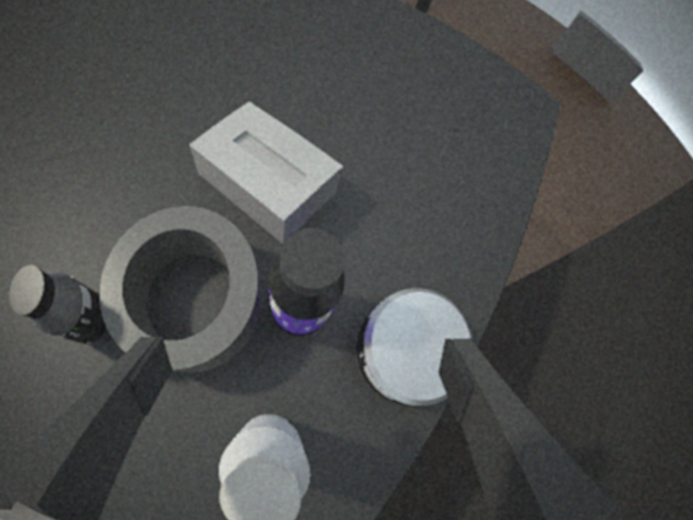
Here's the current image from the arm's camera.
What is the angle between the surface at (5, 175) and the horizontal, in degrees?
0
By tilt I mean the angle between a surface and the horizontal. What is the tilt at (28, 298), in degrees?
0
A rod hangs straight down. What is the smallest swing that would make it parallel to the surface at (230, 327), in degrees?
89
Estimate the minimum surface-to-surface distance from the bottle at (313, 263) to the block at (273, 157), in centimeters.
3
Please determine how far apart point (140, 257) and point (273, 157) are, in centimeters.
13
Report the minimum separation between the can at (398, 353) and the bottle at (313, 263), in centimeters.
3
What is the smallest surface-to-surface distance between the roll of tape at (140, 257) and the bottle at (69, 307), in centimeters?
1
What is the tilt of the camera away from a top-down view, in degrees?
24
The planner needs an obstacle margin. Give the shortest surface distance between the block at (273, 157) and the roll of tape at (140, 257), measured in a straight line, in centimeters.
3
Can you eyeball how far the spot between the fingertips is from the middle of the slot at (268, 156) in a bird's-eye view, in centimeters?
16
